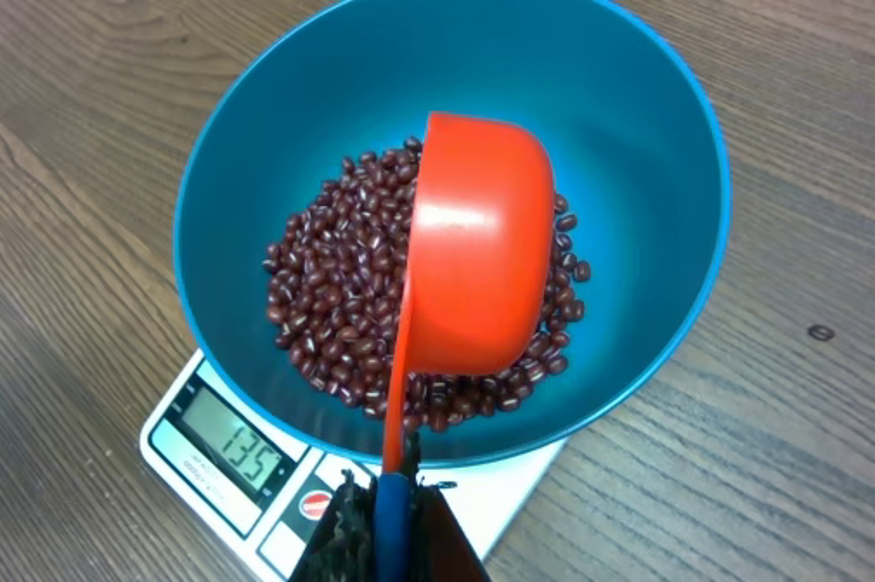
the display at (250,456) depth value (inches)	10
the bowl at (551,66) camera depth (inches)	8
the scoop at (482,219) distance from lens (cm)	12
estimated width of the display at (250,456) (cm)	2
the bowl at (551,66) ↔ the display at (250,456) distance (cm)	20
